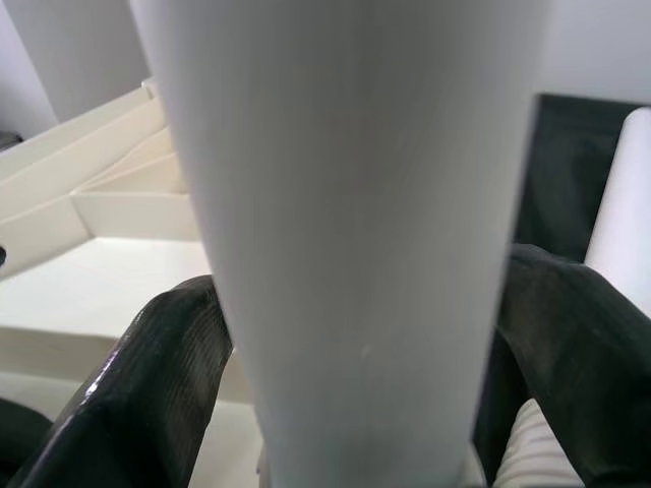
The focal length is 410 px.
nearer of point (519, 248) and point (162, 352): Point (162, 352).
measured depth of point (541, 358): 0.072 m.
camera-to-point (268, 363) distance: 0.069 m.
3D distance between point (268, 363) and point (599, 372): 0.051 m.
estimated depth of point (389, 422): 0.065 m.
